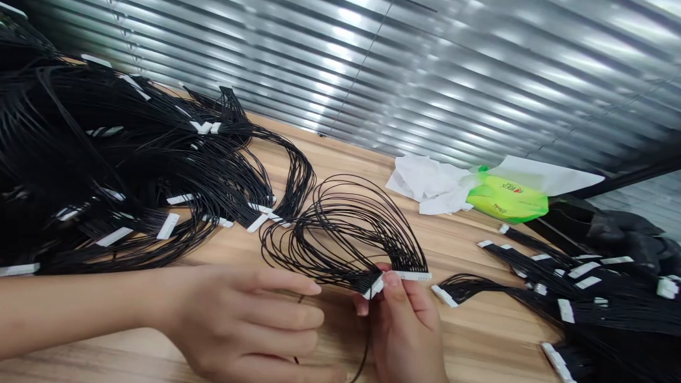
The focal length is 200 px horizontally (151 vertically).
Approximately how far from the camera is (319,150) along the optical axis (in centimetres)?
38.5

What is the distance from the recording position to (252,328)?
9.3 centimetres

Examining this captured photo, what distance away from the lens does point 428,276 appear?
176 mm

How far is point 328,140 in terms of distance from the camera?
41.8 centimetres

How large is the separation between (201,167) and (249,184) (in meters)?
0.06

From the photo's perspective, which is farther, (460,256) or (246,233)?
(460,256)

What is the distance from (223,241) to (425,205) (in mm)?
301

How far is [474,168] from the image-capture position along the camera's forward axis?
426 millimetres

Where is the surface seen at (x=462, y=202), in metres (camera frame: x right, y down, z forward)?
(0.201, 0.027, 0.372)

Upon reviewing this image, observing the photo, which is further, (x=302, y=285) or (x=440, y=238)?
(x=440, y=238)

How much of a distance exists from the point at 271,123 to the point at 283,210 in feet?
0.87

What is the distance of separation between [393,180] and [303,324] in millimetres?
337

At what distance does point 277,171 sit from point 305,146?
0.10m

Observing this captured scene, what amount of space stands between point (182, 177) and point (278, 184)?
0.12 m

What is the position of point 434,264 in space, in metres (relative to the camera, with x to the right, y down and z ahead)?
(0.126, 0.132, 0.287)

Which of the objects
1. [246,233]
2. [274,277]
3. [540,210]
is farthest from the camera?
[540,210]

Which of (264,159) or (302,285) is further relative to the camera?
(264,159)

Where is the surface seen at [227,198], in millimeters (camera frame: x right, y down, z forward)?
(-131, 10, 222)

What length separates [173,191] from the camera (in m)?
0.20

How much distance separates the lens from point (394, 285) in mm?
169

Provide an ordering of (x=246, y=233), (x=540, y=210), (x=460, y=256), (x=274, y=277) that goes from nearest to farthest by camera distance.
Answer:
(x=274, y=277) < (x=246, y=233) < (x=460, y=256) < (x=540, y=210)

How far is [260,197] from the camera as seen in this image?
245mm

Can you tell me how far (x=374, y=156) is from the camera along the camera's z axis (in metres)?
0.43
